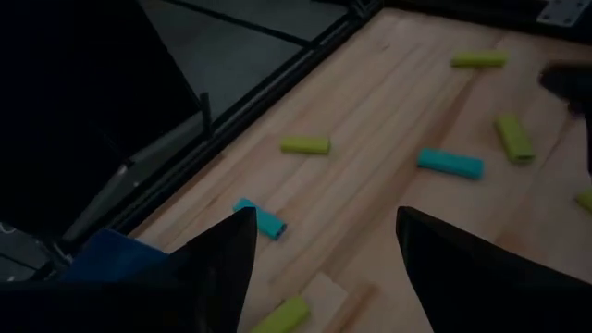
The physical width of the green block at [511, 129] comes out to 3.1 centimetres.
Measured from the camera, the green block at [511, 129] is 39.2 centimetres away.
